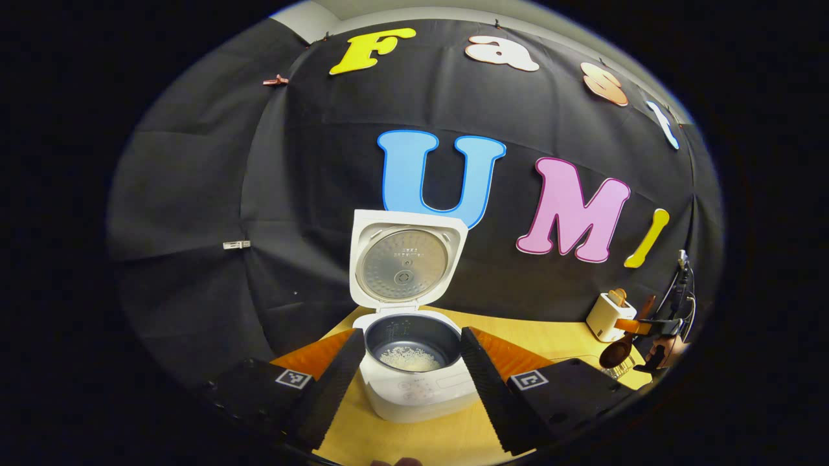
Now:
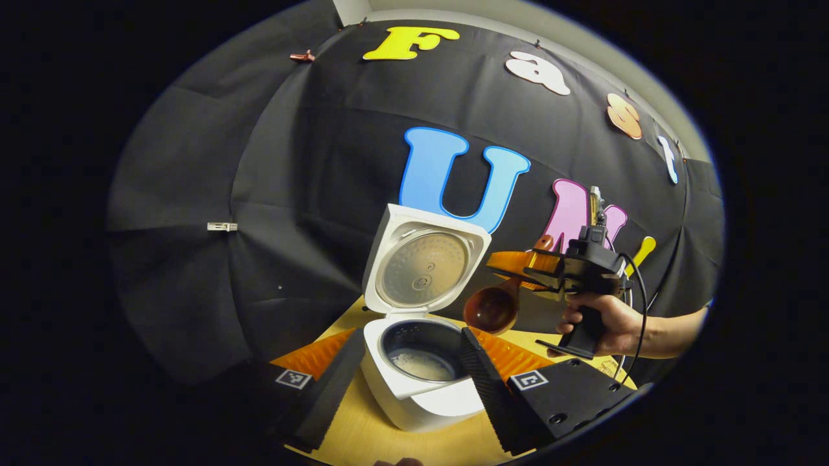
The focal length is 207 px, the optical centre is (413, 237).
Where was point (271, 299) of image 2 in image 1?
[288, 304]
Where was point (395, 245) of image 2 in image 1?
[366, 246]
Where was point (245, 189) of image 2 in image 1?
[252, 210]
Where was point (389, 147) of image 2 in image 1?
[366, 155]
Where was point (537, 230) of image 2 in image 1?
[528, 213]
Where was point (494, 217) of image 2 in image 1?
[477, 206]
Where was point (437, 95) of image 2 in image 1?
[401, 97]
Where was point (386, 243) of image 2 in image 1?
[356, 245]
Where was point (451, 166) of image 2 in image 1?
[425, 162]
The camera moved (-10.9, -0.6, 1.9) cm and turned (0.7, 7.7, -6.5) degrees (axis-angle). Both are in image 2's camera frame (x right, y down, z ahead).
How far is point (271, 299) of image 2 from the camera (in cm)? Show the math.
In image 1: (288, 304)
Lens distortion: too large to triangulate
Depth ≈ 59.7 cm
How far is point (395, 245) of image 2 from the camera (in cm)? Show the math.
In image 1: (366, 246)
Lens distortion: small
With the camera's turn undone = (366, 246) rotated by (-0.7, -7.7, 6.5) degrees = (335, 242)
Disparity in x = 335 − 395 = -60 px
Pixels from centre = 335 − 413 = -78 px
Depth = (focal length × move right − pixels from centre × move ahead) / disparity = (207 × (-10.9) − (-78) × 1.9) / (-60) = (-2256.3 − (-148.2)) / (-60) = -2108.1 / (-60) = 35.1 cm
